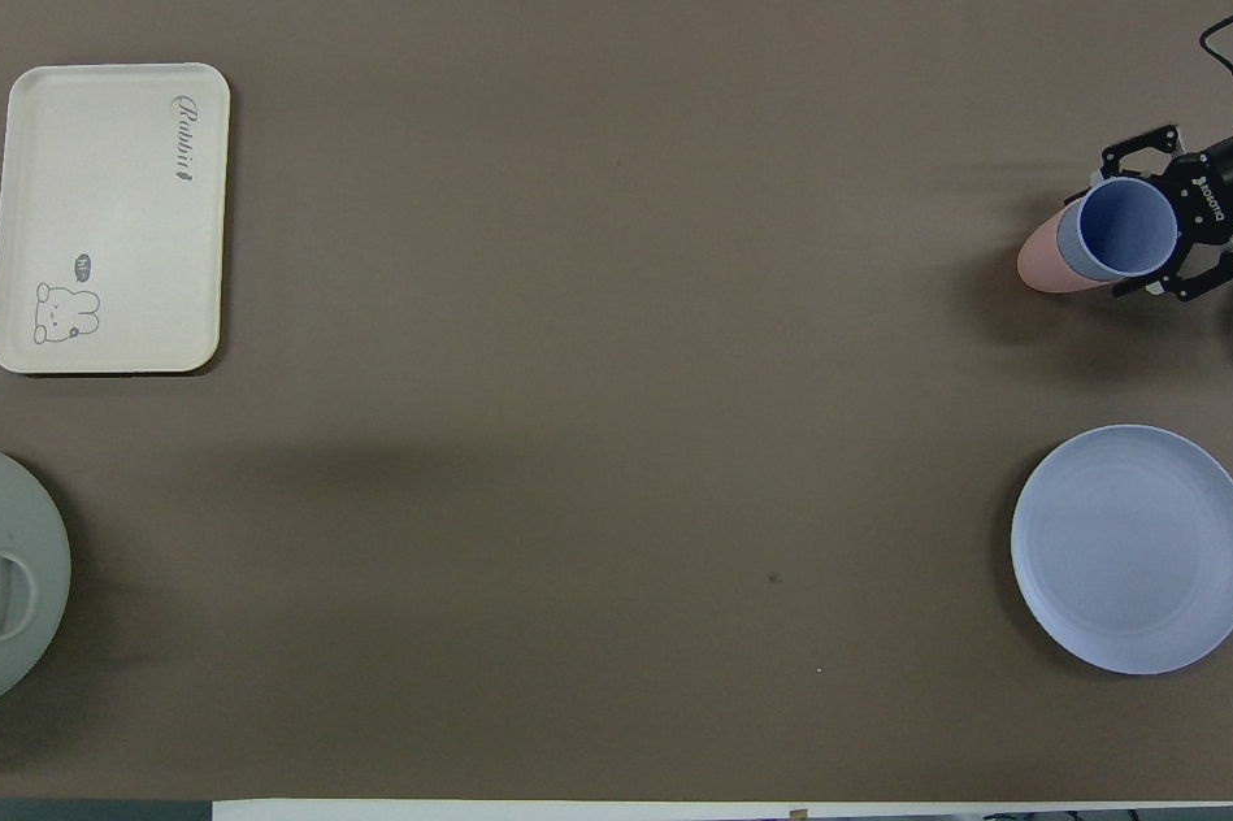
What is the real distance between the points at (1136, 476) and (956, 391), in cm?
18.3
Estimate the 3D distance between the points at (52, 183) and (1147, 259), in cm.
101.7
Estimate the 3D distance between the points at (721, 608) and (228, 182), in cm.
62.9
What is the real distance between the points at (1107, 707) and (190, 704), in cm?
84.2
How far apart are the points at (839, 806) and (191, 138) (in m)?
0.885
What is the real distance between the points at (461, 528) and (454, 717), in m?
0.172
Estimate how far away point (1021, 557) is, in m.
0.825
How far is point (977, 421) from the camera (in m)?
0.849
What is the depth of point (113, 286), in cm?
85.8
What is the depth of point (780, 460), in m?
0.849
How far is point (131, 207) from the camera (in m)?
0.875
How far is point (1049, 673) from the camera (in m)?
0.819
